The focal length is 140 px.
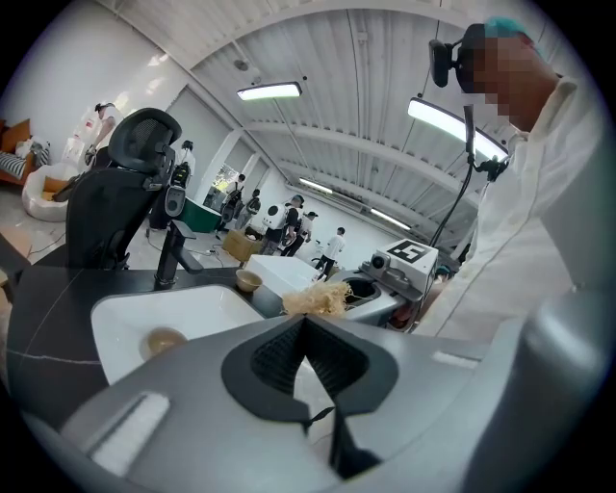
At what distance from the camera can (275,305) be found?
1.852ft

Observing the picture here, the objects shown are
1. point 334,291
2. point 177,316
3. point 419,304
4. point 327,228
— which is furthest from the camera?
point 327,228

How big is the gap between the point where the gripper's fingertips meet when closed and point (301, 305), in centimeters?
1.3

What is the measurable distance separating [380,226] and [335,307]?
4631mm

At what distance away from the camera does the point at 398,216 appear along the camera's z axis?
371.0 cm

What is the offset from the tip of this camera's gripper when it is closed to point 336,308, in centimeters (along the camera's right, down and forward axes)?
(1.9, 0.0, 0.3)

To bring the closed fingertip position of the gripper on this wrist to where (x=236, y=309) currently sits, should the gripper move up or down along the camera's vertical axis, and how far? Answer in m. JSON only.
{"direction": "down", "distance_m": 0.165}

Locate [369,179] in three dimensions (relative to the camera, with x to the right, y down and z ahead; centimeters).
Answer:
(155.0, -152.4, 312.5)

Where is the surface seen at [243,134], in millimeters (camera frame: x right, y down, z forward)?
(-1580, -2902, 3167)

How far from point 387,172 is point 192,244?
394.9 cm

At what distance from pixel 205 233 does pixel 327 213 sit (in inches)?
140.50

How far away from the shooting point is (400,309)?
0.502 ft

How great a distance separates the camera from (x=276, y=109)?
206.1cm

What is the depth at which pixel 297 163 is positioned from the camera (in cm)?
408.5

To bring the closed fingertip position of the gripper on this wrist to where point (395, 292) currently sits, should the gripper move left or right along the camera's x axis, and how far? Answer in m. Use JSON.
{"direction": "right", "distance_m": 0.105}

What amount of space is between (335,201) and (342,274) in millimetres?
4610

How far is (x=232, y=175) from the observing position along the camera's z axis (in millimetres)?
3735

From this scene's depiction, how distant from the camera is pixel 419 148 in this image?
152.6cm

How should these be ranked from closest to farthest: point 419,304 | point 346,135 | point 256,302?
point 419,304 < point 256,302 < point 346,135

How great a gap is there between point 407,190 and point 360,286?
11.270ft

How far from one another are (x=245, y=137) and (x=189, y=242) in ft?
10.031

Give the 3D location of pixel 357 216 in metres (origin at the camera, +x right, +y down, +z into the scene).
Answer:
(1.665, -0.855, 4.313)

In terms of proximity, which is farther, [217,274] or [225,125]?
[225,125]

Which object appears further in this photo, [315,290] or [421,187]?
[421,187]

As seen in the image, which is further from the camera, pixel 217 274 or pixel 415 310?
pixel 217 274

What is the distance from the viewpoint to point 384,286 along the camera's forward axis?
0.561 ft

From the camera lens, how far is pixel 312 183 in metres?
4.317
